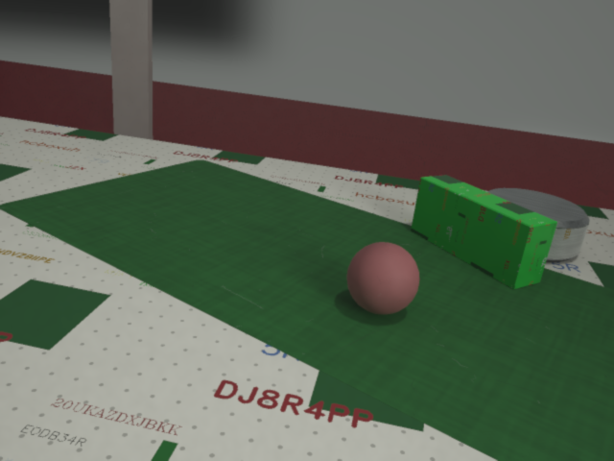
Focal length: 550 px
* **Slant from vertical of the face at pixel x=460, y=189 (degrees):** 88
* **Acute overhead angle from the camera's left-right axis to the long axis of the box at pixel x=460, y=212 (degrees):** 59
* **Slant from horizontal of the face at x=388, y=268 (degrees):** 48
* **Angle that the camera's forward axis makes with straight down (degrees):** 68
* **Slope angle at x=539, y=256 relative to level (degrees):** 90
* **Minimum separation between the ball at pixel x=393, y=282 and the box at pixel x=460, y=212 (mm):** 85
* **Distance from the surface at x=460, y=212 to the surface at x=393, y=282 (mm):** 131
